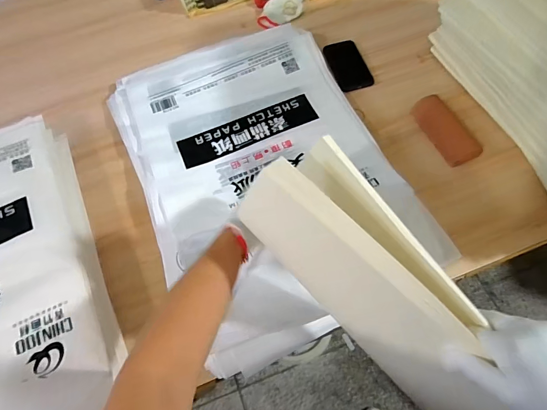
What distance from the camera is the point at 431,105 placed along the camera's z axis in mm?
729

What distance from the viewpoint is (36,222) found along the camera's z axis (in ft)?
2.019

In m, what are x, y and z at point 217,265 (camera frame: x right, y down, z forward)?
(-0.066, 0.071, 0.431)

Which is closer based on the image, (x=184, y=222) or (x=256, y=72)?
(x=184, y=222)

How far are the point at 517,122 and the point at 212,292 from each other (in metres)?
0.619

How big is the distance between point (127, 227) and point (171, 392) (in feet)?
1.345

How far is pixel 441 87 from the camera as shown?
776 mm

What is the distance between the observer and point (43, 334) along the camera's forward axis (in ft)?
1.733

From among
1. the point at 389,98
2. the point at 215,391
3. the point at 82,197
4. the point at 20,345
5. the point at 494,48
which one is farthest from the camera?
the point at 215,391

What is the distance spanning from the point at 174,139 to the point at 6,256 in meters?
0.342

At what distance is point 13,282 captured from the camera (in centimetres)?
56.8

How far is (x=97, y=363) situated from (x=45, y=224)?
0.253m

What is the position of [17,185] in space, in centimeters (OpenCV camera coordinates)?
(-45.3, -3.4, 65.2)

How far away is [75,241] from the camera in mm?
601

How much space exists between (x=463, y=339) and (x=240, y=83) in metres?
0.646

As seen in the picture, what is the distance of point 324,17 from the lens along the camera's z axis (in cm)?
95.4

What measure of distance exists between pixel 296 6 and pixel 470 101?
49.4cm

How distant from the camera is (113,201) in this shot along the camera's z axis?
2.308 feet

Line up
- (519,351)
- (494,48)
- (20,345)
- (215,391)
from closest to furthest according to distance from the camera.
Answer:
1. (519,351)
2. (20,345)
3. (494,48)
4. (215,391)

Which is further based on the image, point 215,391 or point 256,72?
point 215,391

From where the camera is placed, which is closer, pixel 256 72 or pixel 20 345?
pixel 20 345

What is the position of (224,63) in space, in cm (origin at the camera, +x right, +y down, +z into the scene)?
(-10.8, -31.3, 80.6)

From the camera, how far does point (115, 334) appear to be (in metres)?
0.551
